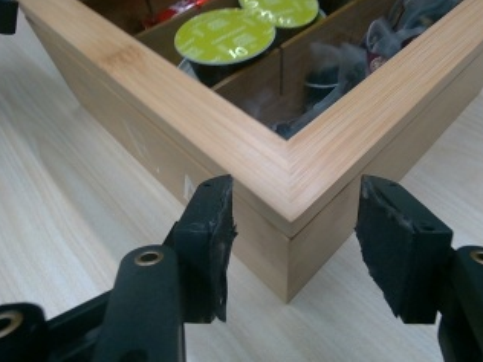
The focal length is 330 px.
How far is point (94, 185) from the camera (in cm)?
22.1
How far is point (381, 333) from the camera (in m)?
0.161
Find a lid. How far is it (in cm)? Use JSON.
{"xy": [223, 37], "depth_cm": 17.1}
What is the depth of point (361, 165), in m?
0.123
